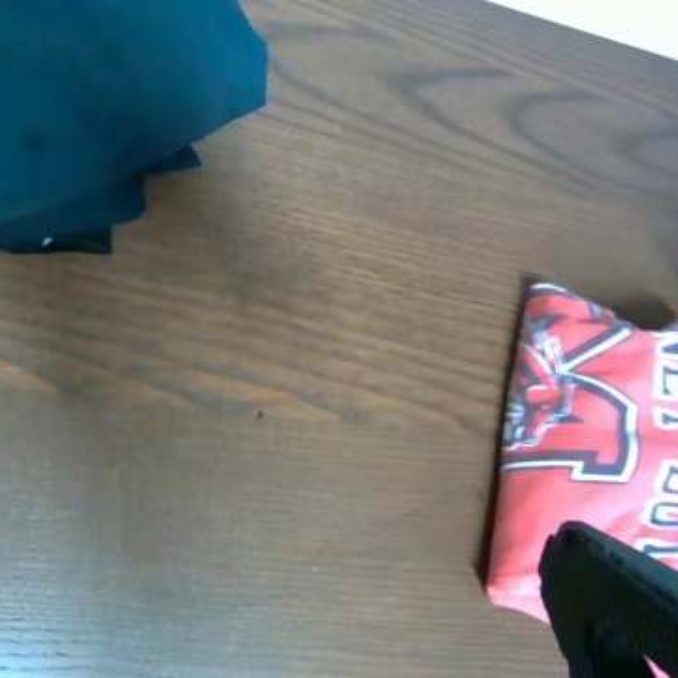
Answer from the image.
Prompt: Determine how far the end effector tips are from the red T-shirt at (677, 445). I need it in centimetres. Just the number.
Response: 35.7

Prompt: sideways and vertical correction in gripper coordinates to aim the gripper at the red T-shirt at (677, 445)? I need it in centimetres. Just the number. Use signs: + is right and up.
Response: (24.5, -13.8)

